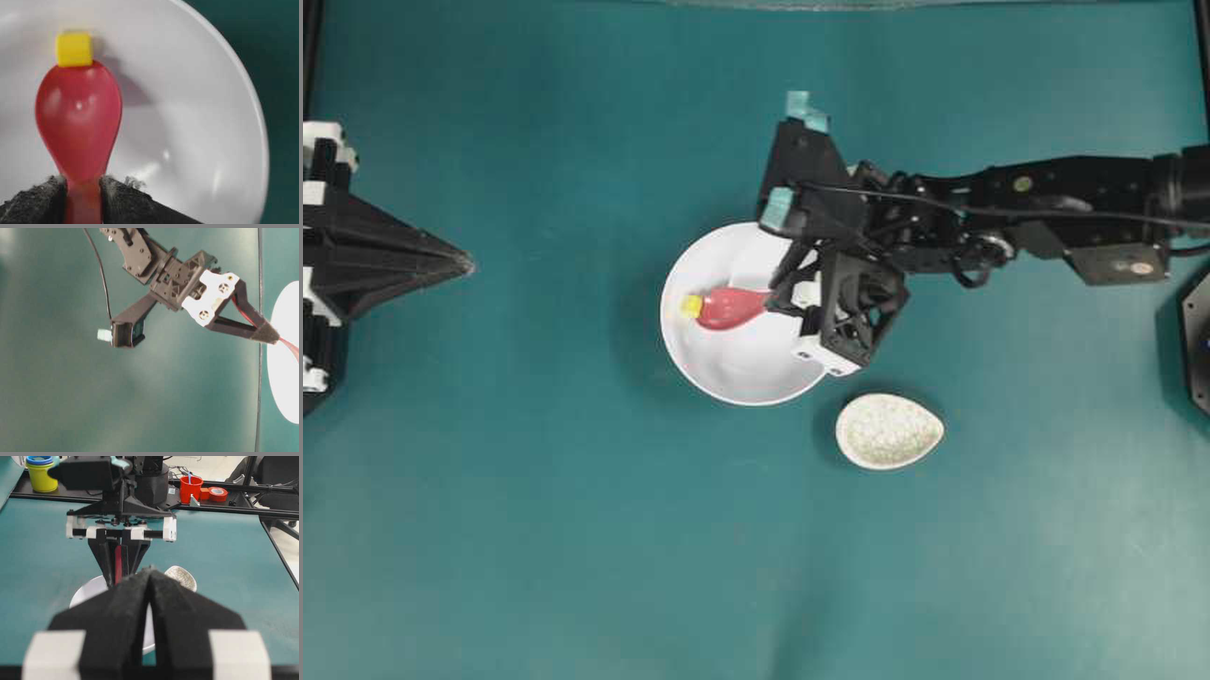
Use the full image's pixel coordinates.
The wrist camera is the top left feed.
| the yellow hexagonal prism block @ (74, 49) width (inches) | 0.6 |
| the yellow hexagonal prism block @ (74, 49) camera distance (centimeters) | 20.0 |
